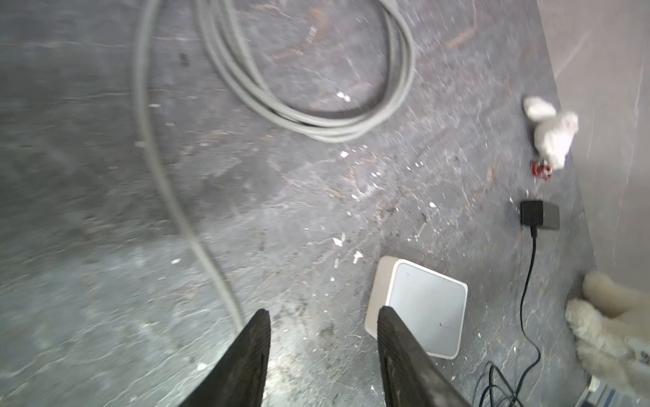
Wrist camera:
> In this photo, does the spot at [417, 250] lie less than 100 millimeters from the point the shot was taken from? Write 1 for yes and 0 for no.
0
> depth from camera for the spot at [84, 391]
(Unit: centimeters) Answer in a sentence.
The distance from the camera to the spot at [84, 391] is 12.9 centimeters.
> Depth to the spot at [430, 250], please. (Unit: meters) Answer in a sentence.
Measured from the camera, the spot at [430, 250] is 0.252 meters away.
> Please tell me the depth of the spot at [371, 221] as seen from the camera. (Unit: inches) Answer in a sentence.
The camera sees the spot at [371, 221] at a depth of 8.7 inches.
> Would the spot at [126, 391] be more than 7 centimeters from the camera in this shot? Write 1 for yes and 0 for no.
1
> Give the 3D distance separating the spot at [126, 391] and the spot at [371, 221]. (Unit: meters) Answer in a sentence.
The spot at [126, 391] and the spot at [371, 221] sit about 0.204 meters from each other.
